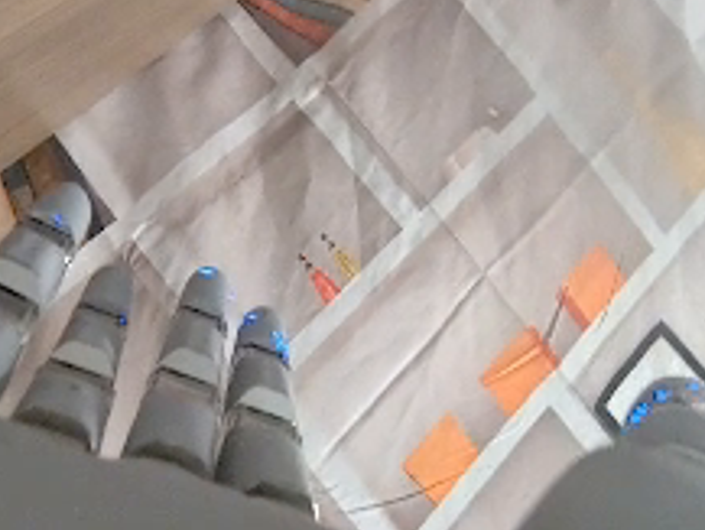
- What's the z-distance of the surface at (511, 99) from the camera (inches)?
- Roughly 25.9 in.
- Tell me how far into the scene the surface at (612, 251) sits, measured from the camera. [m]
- Roughly 0.666 m.
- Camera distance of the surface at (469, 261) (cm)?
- I'd say 61.5 cm.
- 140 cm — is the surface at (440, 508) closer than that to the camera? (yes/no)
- yes
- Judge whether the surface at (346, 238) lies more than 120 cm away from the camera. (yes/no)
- no
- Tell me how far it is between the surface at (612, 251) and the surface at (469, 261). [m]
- Approximately 0.134 m.
